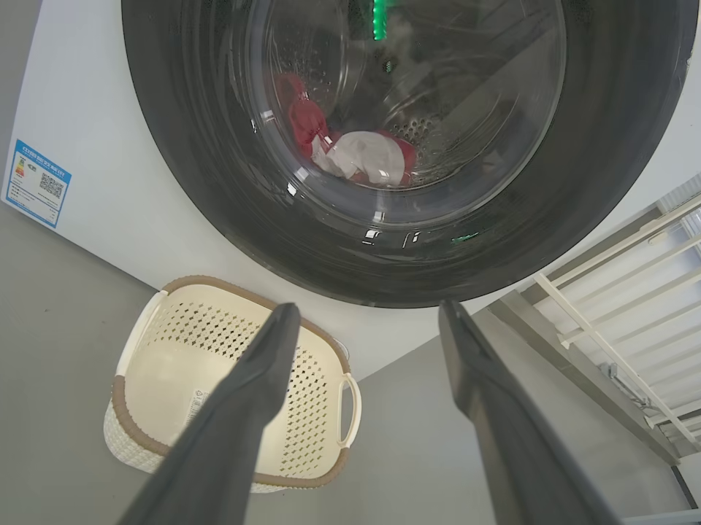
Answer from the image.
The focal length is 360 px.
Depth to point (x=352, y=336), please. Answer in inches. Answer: Close to 21.8 in.
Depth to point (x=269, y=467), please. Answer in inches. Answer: Close to 19.2 in.
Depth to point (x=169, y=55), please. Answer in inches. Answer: Close to 12.1 in.
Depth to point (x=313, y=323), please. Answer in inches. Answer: Close to 21.4 in.
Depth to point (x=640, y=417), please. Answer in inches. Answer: Close to 61.9 in.
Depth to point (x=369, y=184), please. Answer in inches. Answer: Close to 17.8 in.
